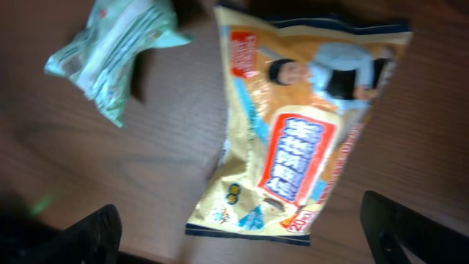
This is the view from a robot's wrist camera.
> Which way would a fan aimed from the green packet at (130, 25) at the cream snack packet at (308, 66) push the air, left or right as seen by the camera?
right
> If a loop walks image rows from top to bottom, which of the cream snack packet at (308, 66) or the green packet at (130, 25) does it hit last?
the cream snack packet
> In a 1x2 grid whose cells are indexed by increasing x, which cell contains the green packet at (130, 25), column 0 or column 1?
column 0
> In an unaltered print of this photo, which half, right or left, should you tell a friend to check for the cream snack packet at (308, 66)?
right
